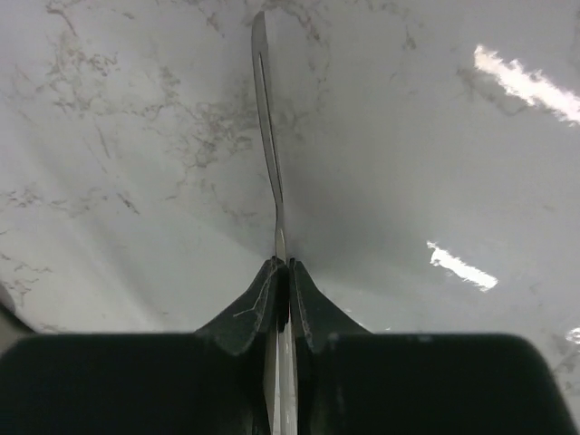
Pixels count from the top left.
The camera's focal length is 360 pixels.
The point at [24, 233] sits 19.8 centimetres from the camera.
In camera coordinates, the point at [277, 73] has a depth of 12.0 centimetres.
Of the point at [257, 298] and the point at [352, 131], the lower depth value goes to the point at [257, 298].
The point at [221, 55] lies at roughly 12.3 centimetres from the camera.
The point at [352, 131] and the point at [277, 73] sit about 3.2 centimetres from each other.
